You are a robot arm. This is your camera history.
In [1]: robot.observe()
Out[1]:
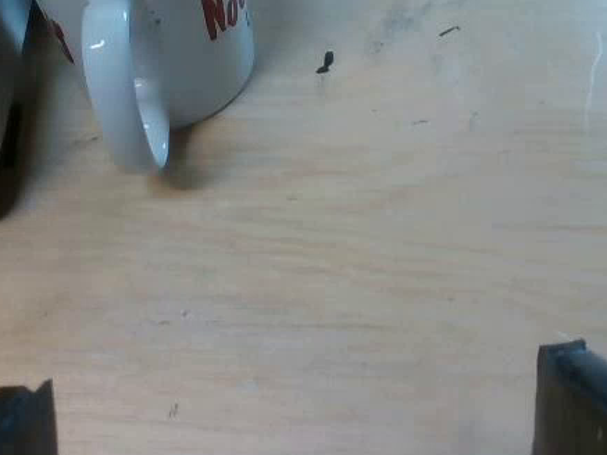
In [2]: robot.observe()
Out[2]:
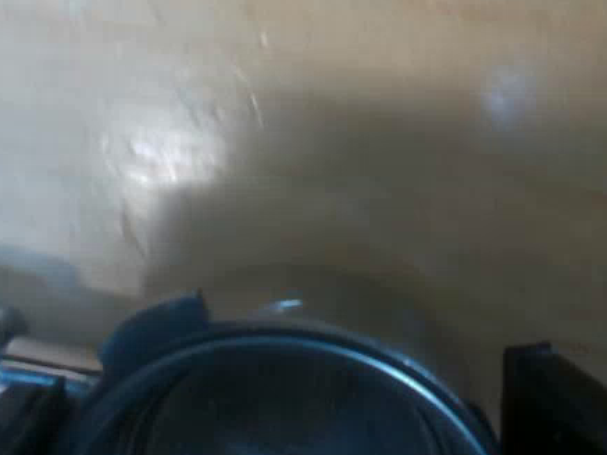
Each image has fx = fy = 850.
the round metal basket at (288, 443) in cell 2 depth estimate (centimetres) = 12
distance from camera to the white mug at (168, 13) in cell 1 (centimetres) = 30
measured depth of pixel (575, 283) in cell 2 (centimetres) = 13
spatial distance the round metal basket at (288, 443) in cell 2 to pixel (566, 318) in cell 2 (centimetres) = 5
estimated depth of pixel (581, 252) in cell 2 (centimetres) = 13
